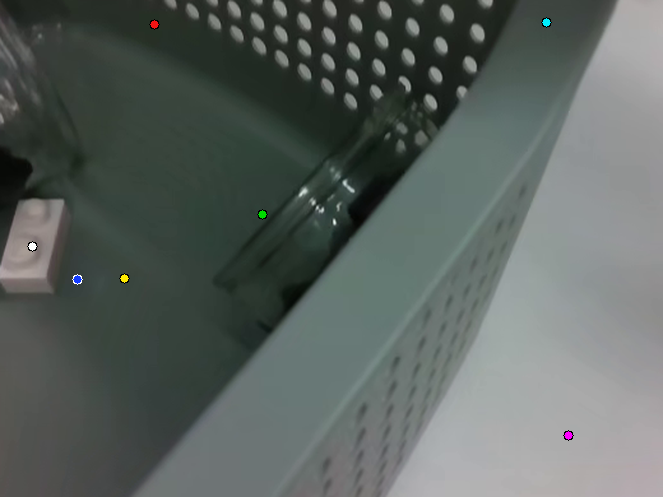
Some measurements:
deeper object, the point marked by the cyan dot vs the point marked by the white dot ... the point marked by the white dot
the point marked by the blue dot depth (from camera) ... 10.2 inches
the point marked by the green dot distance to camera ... 10.7 inches
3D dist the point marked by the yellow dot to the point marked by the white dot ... 1.2 inches
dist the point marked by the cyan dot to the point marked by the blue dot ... 8.1 inches
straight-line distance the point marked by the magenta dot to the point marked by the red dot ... 8.0 inches
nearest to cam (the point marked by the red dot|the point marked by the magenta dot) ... the point marked by the magenta dot
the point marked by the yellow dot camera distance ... 10.2 inches
